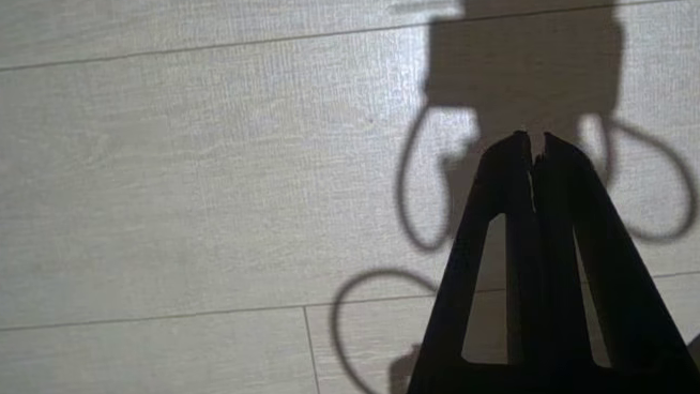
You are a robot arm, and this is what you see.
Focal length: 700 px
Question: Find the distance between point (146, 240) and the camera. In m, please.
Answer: 0.551 meters.

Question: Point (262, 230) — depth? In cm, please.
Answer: 53.0 centimeters.

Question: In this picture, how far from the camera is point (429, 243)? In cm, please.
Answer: 50.7 centimeters.

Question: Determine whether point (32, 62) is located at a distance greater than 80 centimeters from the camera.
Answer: No.

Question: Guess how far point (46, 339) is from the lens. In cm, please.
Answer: 59.3 centimeters.

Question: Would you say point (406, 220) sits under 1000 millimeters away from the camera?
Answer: Yes.

